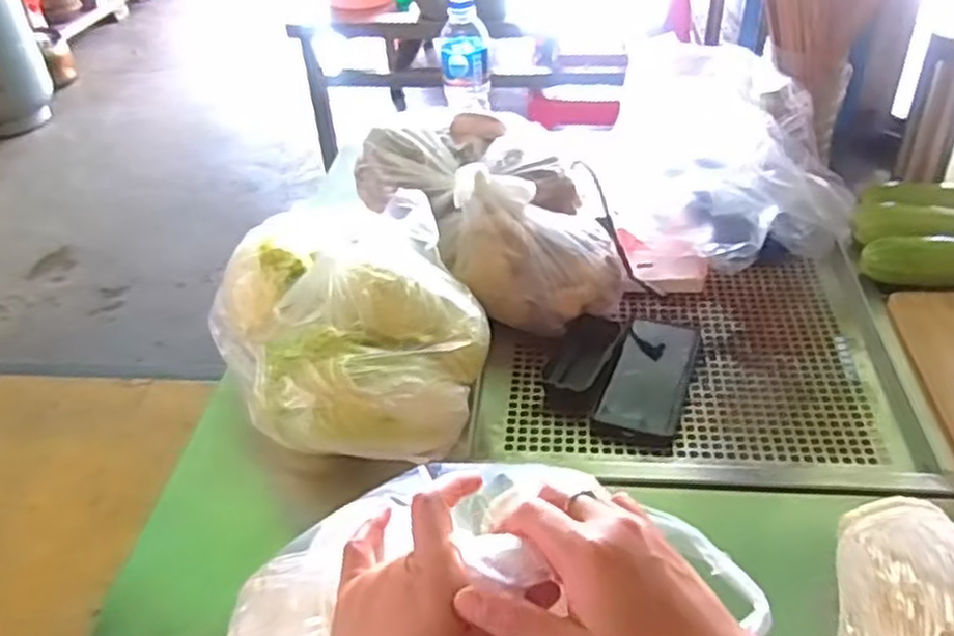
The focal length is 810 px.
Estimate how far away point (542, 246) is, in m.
0.773
